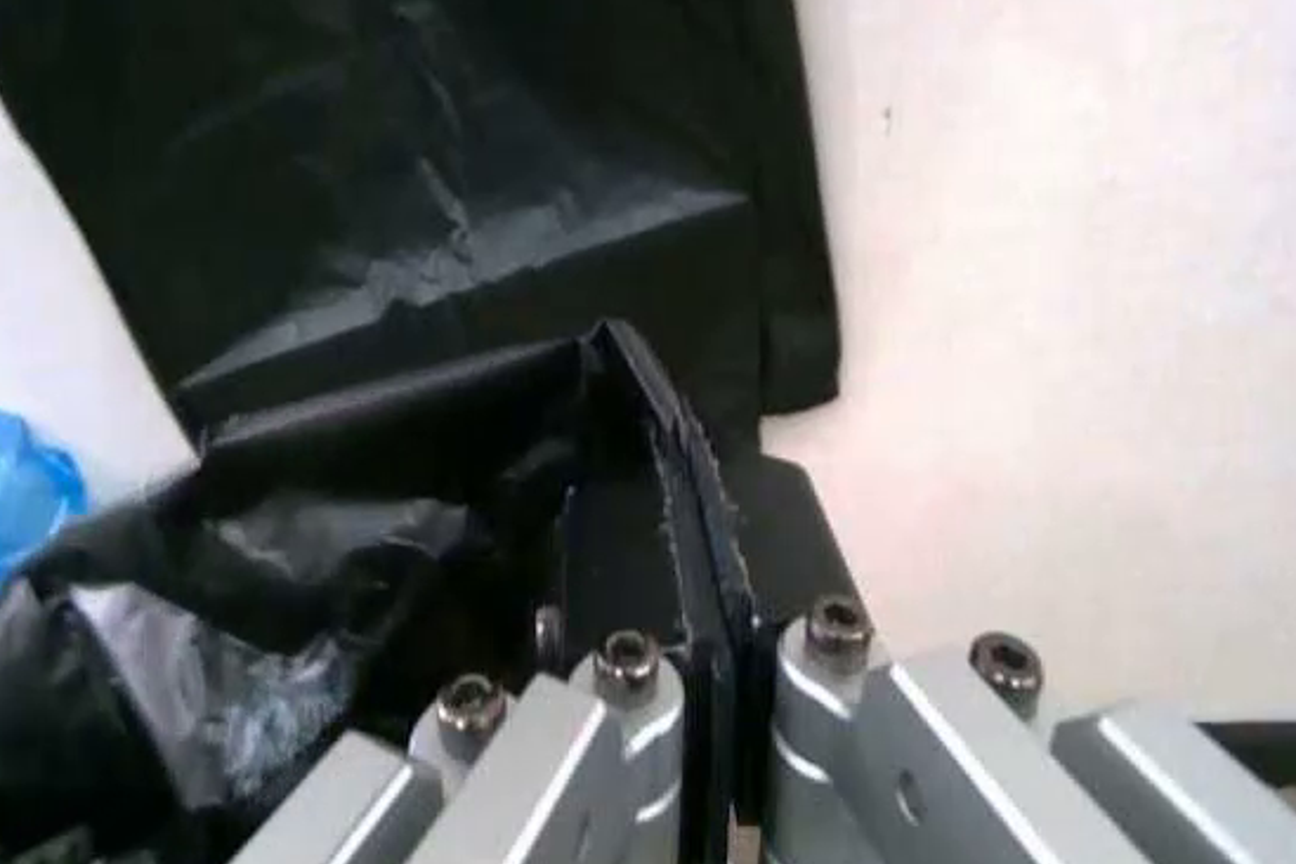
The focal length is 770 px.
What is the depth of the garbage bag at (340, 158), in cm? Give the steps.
True size ≈ 36.8 cm
Opposite edges: (38, 158), (813, 158)
Apparent size = 813 - 38 = 775 px
Distance = focal length × true size / apparent size = 770 × 36.8 / 775 = 36.6 cm
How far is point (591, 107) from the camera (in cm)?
37.1
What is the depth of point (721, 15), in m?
0.343
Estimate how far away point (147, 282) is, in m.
0.390
